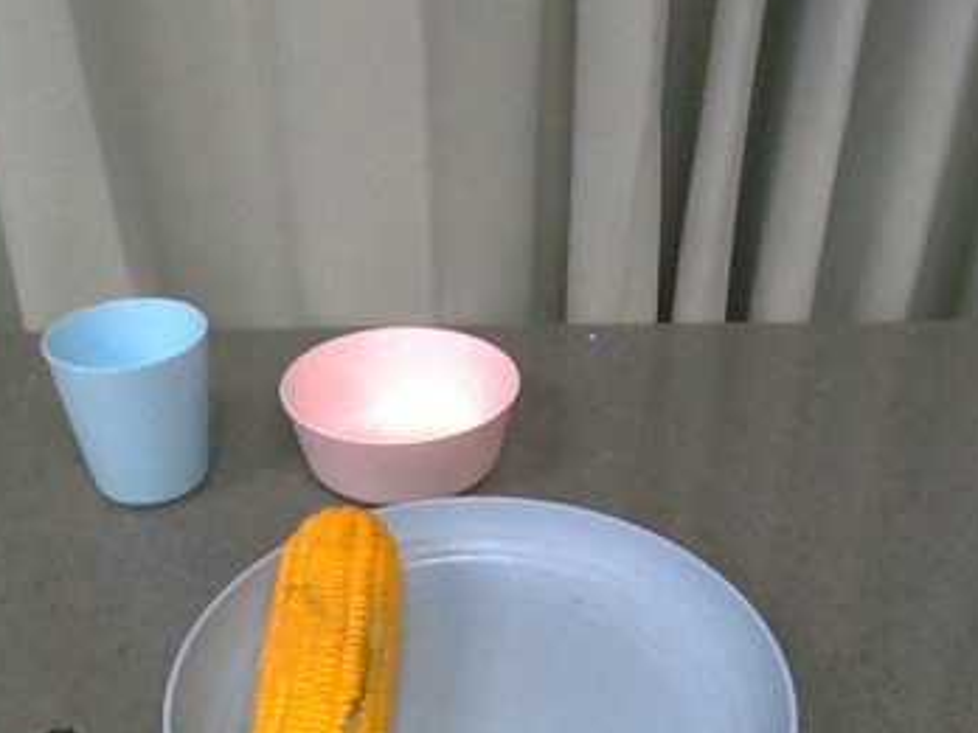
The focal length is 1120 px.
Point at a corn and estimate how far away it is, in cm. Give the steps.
Pixel: (330, 686)
Edges: (258, 684), (392, 700)
Span in the image = sqrt((392 - 258)**2 + (700 - 684)**2) = 135 px
True span ~ 4.6 cm
Depth = focal length * true span / span in the image = 1120 * 4.6 / 135 = 38.2 cm
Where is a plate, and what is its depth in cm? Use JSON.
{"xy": [597, 717], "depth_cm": 41.7}
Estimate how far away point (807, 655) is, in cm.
45.3
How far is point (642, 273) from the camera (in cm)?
69.6
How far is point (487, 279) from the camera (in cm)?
71.5
